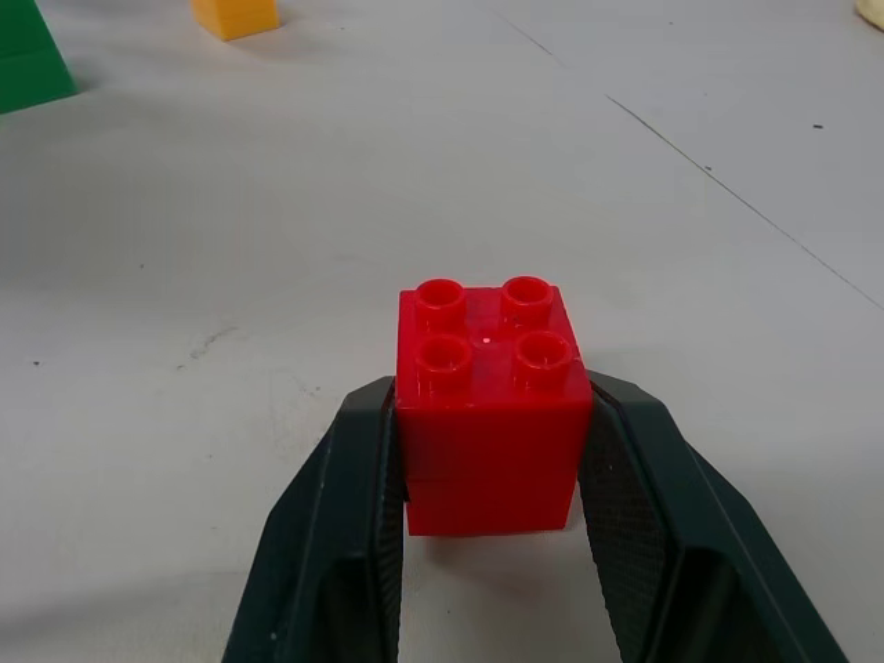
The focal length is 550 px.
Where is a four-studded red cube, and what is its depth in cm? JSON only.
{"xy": [492, 402], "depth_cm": 7.8}
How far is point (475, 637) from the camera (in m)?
0.093
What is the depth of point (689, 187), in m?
0.205
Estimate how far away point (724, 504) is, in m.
0.063
